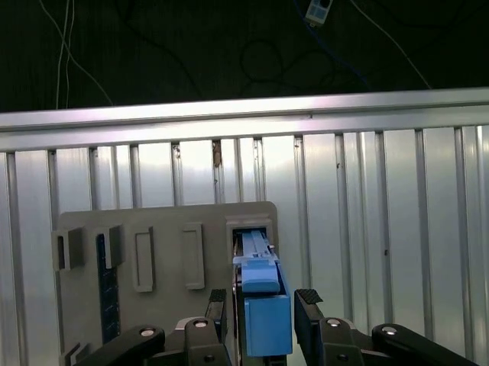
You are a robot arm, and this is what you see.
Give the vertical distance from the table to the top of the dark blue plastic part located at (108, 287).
32 mm.
